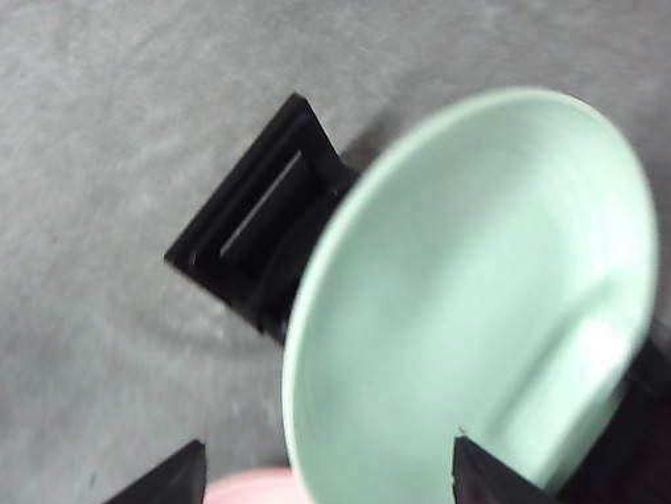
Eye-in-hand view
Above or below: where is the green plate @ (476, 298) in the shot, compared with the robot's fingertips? above
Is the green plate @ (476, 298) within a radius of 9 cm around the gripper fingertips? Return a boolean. false
